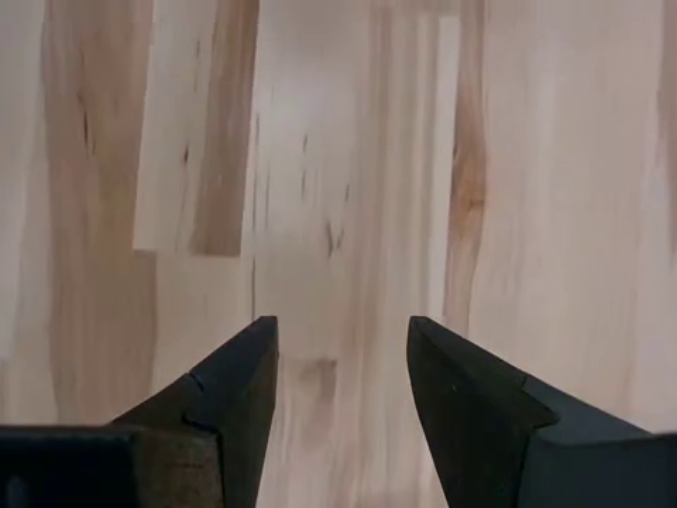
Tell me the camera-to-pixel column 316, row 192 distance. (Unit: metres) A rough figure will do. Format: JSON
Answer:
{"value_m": 0.19}
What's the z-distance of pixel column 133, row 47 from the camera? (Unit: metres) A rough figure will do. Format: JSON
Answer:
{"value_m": 0.18}
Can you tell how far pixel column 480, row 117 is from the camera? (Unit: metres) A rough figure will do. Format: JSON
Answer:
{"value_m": 0.21}
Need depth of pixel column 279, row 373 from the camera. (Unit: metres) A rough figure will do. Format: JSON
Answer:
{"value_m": 0.19}
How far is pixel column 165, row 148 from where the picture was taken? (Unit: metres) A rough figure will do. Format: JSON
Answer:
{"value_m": 0.19}
